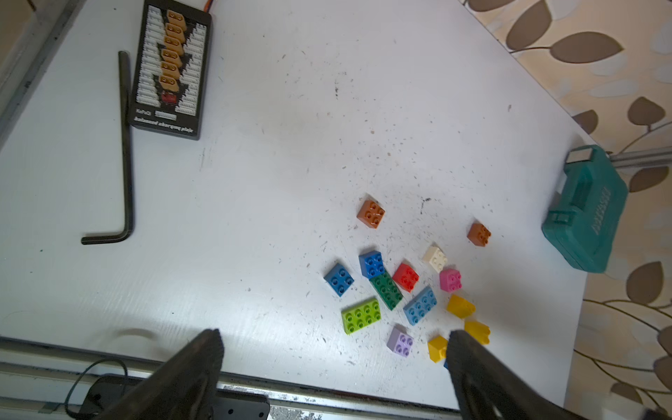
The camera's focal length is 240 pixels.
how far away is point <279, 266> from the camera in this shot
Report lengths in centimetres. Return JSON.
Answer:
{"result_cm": 33.1}
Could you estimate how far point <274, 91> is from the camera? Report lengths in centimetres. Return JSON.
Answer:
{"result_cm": 33.0}
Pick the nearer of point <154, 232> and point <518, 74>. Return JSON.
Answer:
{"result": "point <154, 232>"}
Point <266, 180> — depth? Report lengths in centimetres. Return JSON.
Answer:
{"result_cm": 32.5}
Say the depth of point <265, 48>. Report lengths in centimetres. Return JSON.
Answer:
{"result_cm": 32.6}
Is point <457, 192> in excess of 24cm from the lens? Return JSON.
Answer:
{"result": true}
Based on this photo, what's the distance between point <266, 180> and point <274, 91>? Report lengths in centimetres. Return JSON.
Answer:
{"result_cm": 11.9}
